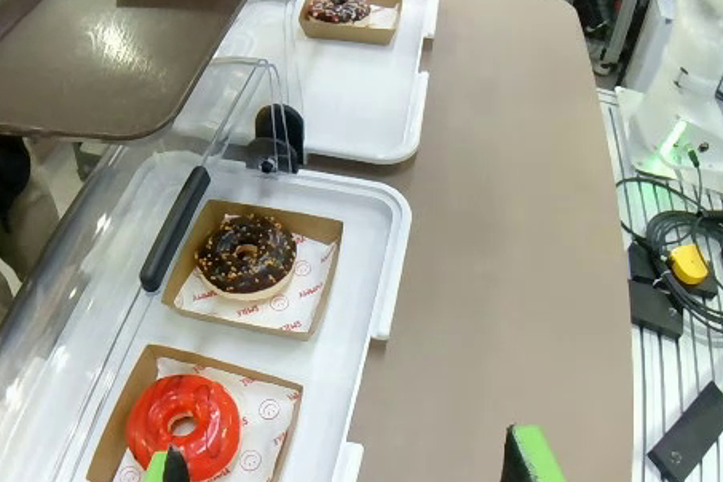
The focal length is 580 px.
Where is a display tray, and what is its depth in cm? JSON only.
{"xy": [83, 55], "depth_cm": 47.0}
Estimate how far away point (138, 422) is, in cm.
44.0
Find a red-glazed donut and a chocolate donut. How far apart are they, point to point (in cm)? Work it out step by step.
Red-glazed donut: at (179, 398), depth ~ 45.1 cm
Chocolate donut: at (248, 259), depth ~ 53.1 cm
Gap in the image plane ~ 12.4 cm
Depth gap = 53.1 - 45.1 = 8.0 cm
Total distance = sqrt(gap in the image plane**2 + depth gap**2) = sqrt(12.4**2 + 8.0**2) = 14.8 cm
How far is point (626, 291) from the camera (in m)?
0.542
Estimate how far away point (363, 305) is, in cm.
53.2
